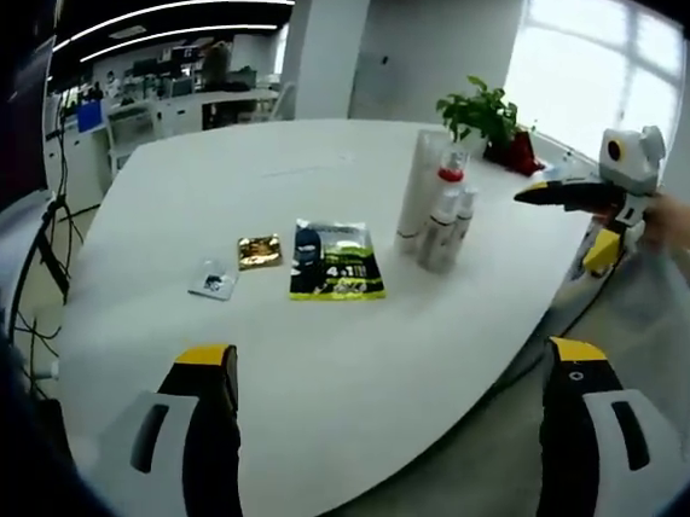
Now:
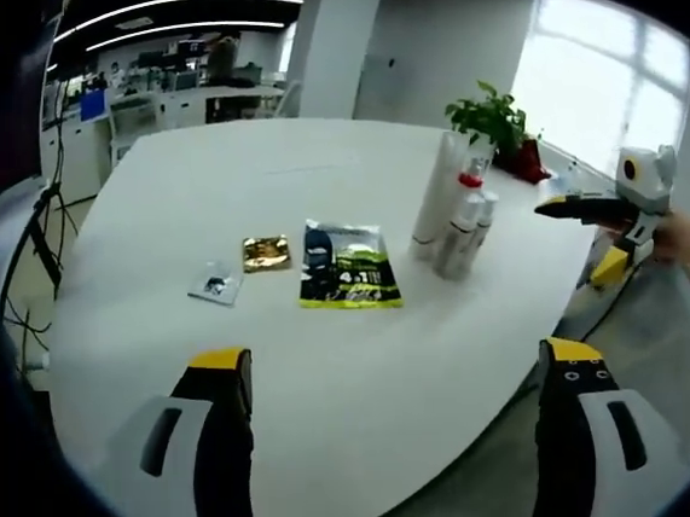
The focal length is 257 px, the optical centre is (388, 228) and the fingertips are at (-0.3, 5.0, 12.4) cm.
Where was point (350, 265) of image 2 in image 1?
[337, 260]
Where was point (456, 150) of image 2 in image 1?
[432, 146]
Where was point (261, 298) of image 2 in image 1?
[255, 293]
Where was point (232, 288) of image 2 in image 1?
[228, 284]
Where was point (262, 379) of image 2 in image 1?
[252, 373]
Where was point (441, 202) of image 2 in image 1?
[421, 197]
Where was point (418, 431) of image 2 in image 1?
[400, 416]
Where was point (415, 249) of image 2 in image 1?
[400, 243]
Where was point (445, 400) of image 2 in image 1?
[427, 386]
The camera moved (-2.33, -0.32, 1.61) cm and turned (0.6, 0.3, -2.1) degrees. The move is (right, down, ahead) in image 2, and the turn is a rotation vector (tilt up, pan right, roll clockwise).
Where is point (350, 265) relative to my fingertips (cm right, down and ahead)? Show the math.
Same point in image 1: (337, 260)
Lens distortion: small
With the camera's turn undone = (337, 260) rotated by (-0.6, -0.3, 2.1) degrees = (334, 261)
Disparity in x = 334 - 350 = -16 px
Pixels from centre = 334 - 388 = -54 px
Depth = (focal length · move right - pixels from centre · move ahead) / disparity = (257 · (-2.33) - (-54) · 1.61) / (-16) = (-598.81 - (-86.94)) / (-16) = -511.87 / (-16) = 32.0 cm
Right of the camera = (x - centre x) · depth / focal length = (350 - 388) · 32.0 / 257 = -4.7 cm
Down from the camera = (y - centre y) · depth / focal length = (265 - 228) · 32.0 / 257 = 4.6 cm
From the fingertips = (right, down, depth) - fingertips = (-4.7, 4.6, 32.0) - (-0.3, 5.0, 12.4) = (-4.4, -0.4, 19.6) cm
If I closed now, would that point be between the fingertips? no
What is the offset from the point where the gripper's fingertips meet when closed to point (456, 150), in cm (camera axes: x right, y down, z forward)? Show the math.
Same point in image 1: (432, 146)
Lens distortion: small
With the camera's turn undone = (432, 146) rotated by (-0.6, -0.3, 2.1) degrees = (433, 151)
Disparity in x = 433 - 456 = -23 px
Pixels from centre = 433 - 388 = 45 px
Depth = (focal length · move right - pixels from centre · move ahead) / disparity = (257 · (-2.33) - 45 · 1.61) / (-23) = (-598.81 - 72.45) / (-23) = -671.26 / (-23) = 29.2 cm
Right of the camera ≈ 8.1 cm
Down from the camera ≈ -9.4 cm
From the fingertips = (right, down, depth) - fingertips = (8.1, -9.4, 29.2) - (-0.3, 5.0, 12.4) = (8.4, -14.4, 16.8) cm
If I closed now, would that point be between the fingertips? no
